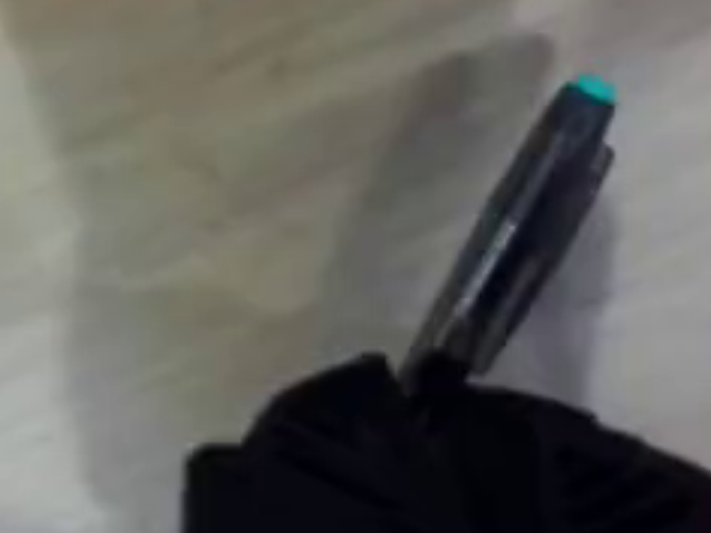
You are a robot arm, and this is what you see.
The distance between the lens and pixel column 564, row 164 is 0.193 m.
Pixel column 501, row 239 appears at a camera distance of 0.192 m.
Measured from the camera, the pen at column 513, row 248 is 0.192 m away.
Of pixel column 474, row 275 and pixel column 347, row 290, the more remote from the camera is pixel column 347, row 290.
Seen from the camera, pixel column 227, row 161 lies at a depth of 0.212 m.
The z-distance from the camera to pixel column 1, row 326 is 0.216 m.
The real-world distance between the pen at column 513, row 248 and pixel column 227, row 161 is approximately 0.057 m.
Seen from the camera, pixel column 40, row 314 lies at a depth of 0.217 m.
